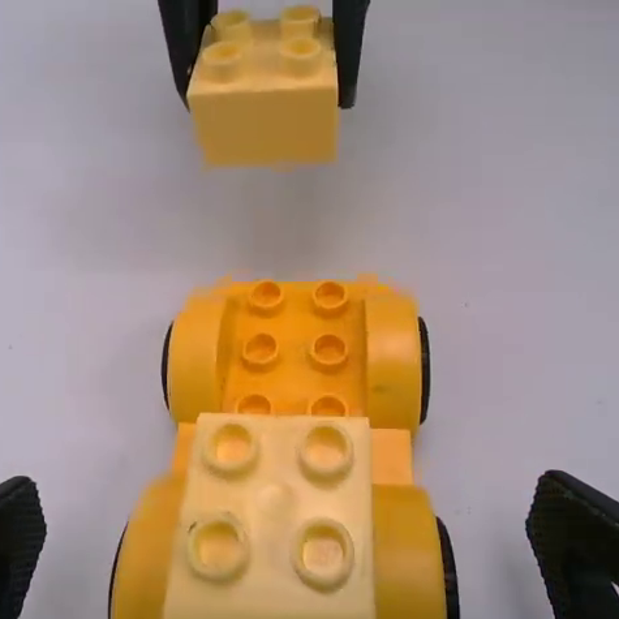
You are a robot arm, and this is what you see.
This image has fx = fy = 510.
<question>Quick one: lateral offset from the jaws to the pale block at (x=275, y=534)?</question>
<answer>Maybe 0.2 centimetres to the left.</answer>
